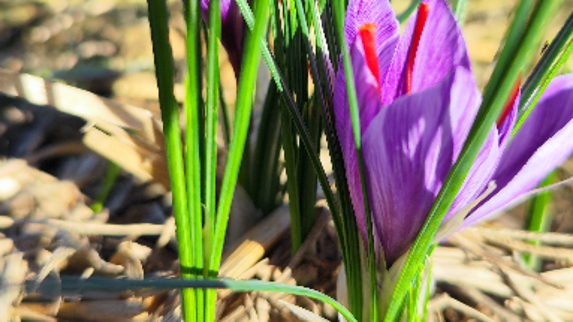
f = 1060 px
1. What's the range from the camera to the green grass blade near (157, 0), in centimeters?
About 15.6 cm.
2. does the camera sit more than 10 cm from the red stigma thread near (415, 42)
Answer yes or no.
Yes.
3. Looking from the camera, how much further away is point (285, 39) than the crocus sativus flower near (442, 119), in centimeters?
About 3.5 cm further away.
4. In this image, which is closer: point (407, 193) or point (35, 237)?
Point (407, 193), by the look of it.
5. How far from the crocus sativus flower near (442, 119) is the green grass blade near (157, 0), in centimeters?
About 4.9 cm.
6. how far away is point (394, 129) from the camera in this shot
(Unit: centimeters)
Approximately 17.3 cm.
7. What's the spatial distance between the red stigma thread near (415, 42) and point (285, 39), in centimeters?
Roughly 3.2 cm.
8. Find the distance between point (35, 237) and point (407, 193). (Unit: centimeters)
Approximately 11.2 cm.
